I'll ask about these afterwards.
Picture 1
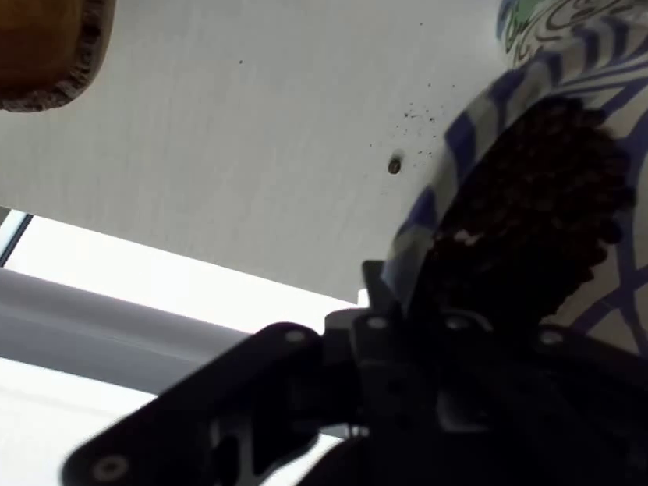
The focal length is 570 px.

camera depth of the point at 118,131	0.39 m.
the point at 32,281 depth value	0.52 m.
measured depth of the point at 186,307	0.57 m.
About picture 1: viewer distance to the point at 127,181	0.41 m.
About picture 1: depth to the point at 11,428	0.44 m.
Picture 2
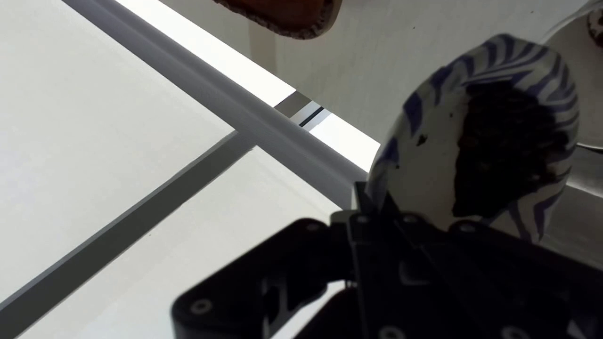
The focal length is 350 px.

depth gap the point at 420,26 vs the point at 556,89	0.21 m.
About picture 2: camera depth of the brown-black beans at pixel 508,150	0.18 m.
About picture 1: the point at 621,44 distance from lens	0.15 m.
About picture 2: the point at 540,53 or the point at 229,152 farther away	The point at 229,152.
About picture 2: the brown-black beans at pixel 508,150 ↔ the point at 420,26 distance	0.23 m.
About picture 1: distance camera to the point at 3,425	0.44 m.
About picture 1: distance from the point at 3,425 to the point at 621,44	0.49 m.
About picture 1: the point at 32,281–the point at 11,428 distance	0.14 m.
